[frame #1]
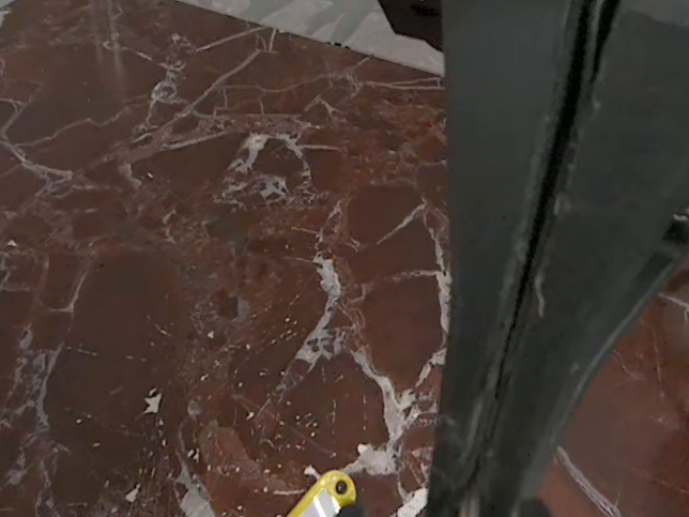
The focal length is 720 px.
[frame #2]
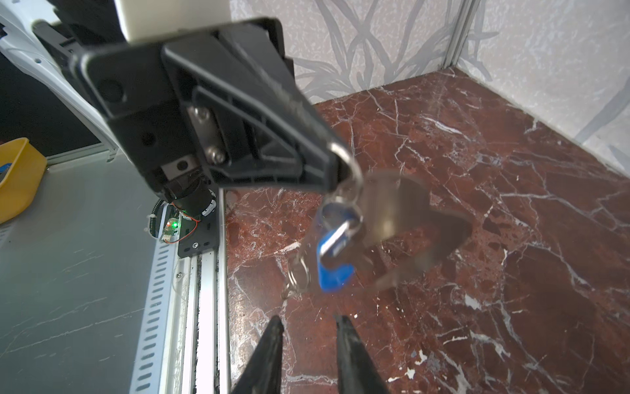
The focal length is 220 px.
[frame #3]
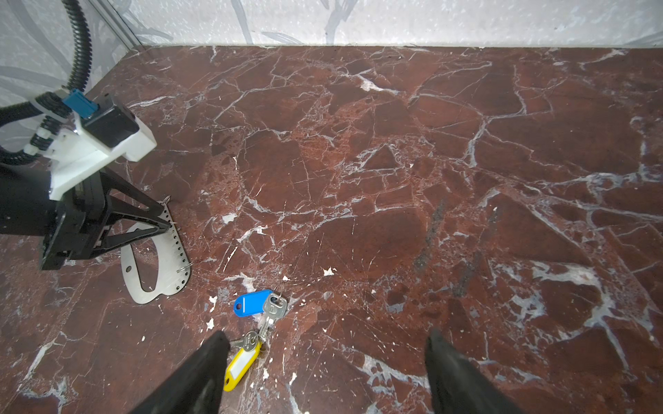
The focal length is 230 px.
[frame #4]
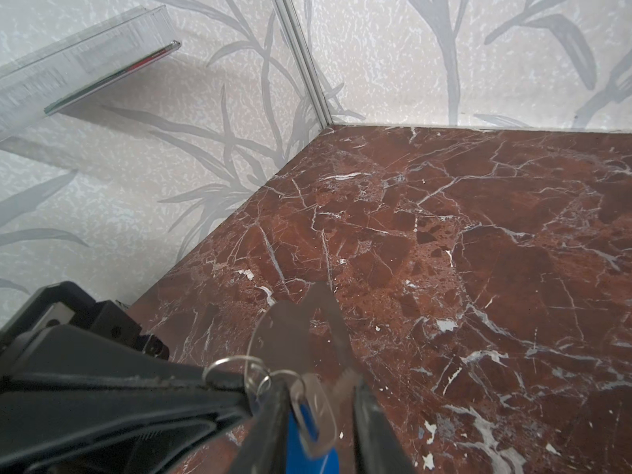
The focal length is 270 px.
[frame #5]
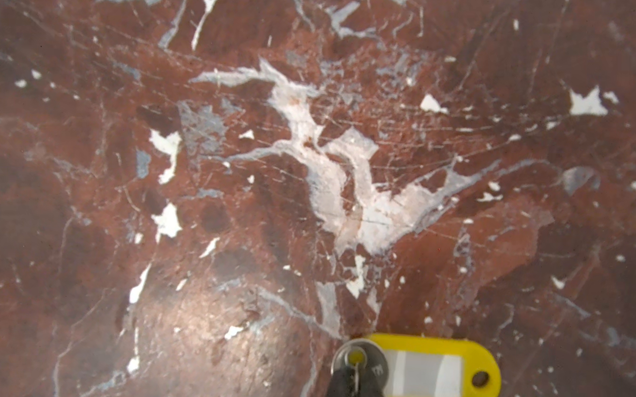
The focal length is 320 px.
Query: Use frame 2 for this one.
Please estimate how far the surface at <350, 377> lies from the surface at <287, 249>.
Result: About 321mm.
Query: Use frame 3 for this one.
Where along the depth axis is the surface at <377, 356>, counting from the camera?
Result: About 218mm.
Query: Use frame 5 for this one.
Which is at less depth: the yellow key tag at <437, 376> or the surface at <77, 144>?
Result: The yellow key tag at <437, 376>.
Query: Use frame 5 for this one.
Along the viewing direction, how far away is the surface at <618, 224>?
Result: About 92mm.
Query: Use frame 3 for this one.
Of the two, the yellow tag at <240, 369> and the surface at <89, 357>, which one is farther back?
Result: The surface at <89, 357>.
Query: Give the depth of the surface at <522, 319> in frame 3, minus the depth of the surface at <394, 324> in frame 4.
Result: -117mm.
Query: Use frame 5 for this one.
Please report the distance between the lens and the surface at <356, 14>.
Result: About 105mm.
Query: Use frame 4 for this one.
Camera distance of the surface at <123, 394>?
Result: About 89mm.
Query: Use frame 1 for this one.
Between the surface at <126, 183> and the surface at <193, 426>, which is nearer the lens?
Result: The surface at <193, 426>.
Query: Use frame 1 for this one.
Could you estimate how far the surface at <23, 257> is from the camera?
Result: About 519mm.
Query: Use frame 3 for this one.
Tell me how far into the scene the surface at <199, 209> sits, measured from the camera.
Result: About 337mm.
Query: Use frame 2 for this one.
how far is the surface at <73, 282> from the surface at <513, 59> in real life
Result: About 1036mm.
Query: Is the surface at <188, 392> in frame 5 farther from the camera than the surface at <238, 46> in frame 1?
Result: No.
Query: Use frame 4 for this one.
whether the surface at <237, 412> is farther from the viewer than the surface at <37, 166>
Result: No.
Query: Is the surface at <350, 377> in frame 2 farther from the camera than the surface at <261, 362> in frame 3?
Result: No.
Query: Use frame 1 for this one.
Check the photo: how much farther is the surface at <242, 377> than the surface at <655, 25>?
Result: About 366mm.
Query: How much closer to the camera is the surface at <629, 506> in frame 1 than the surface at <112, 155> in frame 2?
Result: 197mm.
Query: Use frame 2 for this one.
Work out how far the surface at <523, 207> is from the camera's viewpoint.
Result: About 375mm.
